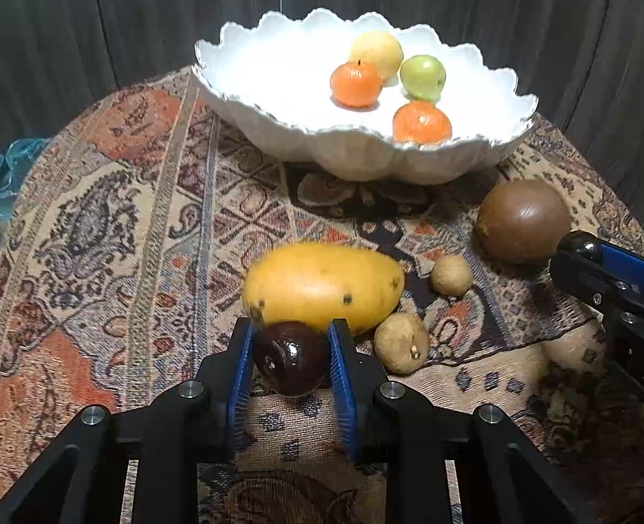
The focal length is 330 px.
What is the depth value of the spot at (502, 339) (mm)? 156 millimetres
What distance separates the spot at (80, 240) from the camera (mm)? 169 millimetres
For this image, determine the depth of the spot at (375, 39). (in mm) 274 millimetres
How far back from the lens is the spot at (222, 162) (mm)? 223 millimetres
